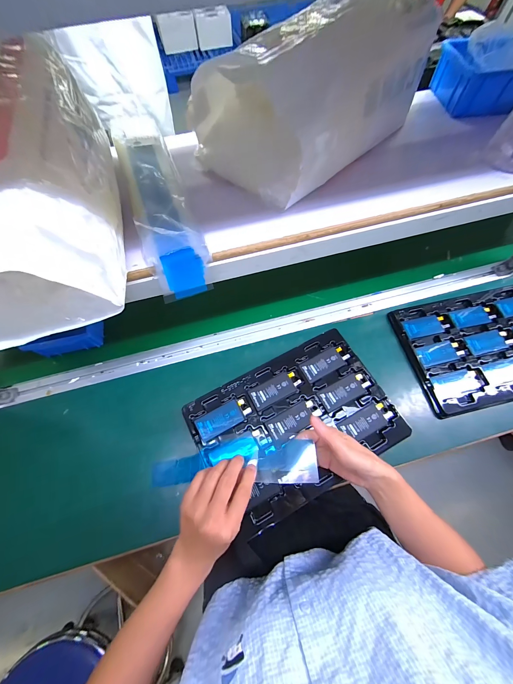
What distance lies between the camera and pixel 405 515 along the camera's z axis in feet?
1.15

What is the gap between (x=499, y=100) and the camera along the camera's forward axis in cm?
43.6

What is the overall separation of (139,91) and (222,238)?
0.97m

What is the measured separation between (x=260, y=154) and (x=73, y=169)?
23.2cm

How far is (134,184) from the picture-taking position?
0.39 meters

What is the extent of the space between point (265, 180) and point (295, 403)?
0.36 meters

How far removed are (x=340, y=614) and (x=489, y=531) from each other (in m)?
1.56

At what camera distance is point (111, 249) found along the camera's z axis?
0.975 feet

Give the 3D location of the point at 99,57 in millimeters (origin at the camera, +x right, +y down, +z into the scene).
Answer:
(-495, -895, 810)

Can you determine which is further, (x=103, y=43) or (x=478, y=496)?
(x=478, y=496)

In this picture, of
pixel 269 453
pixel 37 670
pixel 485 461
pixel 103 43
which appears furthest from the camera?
pixel 485 461

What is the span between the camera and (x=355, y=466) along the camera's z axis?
0.34m

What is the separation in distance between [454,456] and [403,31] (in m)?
1.55

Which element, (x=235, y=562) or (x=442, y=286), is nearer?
(x=235, y=562)

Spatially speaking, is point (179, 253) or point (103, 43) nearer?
point (179, 253)

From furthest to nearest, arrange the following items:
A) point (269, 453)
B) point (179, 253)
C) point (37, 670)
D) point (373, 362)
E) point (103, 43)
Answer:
point (103, 43)
point (37, 670)
point (373, 362)
point (269, 453)
point (179, 253)

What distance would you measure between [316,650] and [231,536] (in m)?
0.11

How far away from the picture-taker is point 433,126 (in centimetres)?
47.1

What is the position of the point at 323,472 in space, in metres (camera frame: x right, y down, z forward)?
(0.108, 0.211, 0.416)

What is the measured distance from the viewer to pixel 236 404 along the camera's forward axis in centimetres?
46.7

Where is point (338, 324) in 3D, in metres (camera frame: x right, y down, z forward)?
(0.183, -0.039, 0.573)

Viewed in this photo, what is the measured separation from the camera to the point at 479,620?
0.713 feet

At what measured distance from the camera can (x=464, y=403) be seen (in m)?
0.48
